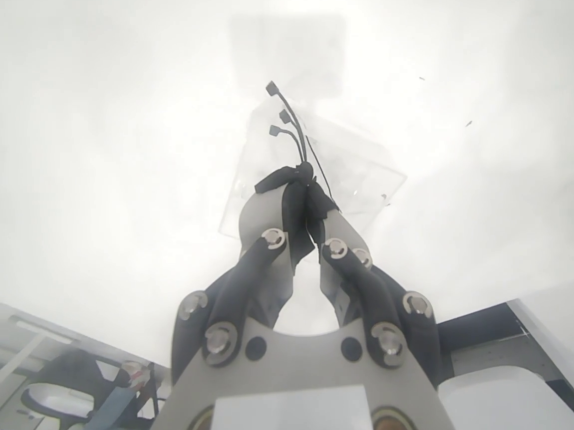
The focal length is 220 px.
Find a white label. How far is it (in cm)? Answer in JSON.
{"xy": [292, 420], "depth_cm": 4.7}
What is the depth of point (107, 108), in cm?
15.9
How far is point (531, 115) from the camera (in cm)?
14.8
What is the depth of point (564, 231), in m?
0.198
